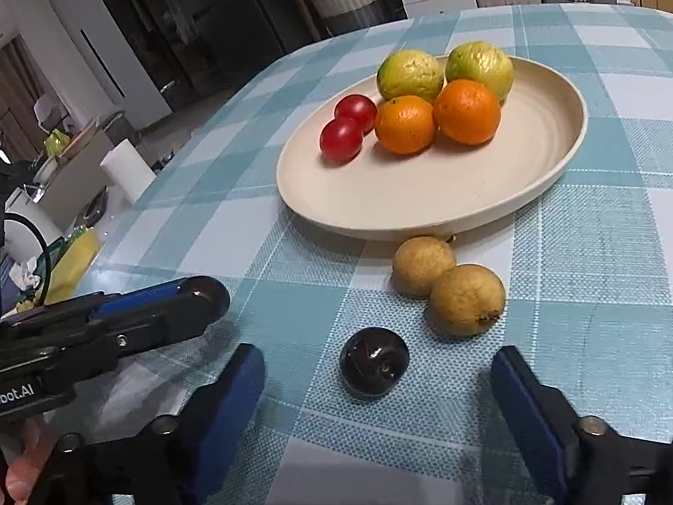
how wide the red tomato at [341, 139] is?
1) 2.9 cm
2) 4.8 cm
1) 2.9 cm
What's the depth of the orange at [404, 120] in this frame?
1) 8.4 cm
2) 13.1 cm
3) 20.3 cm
3) 20.3 cm
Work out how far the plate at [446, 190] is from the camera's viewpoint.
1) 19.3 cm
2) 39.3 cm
1) 19.3 cm
